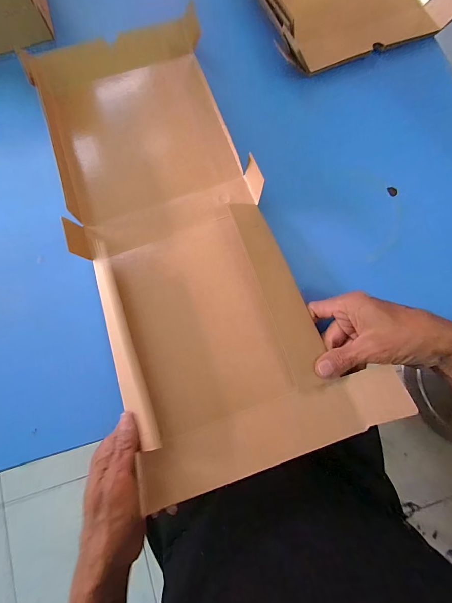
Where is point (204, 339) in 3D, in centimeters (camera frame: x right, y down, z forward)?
(-2.6, 4.0, 33.5)

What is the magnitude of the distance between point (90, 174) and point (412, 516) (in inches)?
54.48

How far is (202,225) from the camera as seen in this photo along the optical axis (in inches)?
14.70

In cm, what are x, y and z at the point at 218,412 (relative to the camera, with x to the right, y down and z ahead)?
(-1.0, 10.8, 31.4)

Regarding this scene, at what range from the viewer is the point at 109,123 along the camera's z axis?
396 millimetres

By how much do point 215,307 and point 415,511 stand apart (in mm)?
1193

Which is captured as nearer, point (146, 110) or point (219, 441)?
point (219, 441)

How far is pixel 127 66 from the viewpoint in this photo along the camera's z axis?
393 millimetres

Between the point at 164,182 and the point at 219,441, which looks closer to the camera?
the point at 219,441

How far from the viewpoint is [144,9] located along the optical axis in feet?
1.546

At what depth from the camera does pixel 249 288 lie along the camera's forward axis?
13.89 inches

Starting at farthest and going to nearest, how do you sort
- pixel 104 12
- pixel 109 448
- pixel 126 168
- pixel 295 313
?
pixel 104 12
pixel 126 168
pixel 295 313
pixel 109 448

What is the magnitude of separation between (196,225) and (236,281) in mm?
92

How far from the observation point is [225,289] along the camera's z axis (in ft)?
1.161

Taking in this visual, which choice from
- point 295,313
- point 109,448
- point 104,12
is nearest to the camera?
point 109,448

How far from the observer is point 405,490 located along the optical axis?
3.726 feet

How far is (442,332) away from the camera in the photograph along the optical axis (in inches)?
11.24

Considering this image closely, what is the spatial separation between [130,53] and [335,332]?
1.561 ft

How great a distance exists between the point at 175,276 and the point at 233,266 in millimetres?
71

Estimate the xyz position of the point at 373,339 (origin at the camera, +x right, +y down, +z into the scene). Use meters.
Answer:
(0.134, 0.033, 0.295)

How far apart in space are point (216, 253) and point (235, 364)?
132 mm

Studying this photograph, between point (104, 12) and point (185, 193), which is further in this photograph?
point (104, 12)

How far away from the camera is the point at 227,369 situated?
325mm
